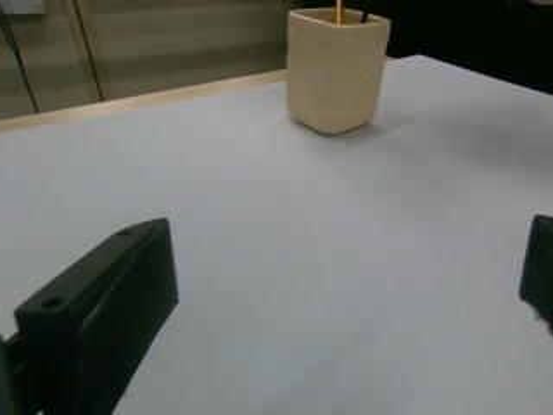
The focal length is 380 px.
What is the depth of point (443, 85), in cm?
56.8
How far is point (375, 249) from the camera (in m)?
0.260
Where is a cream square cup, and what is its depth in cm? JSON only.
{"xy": [334, 57], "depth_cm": 34.6}
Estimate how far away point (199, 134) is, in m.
0.385
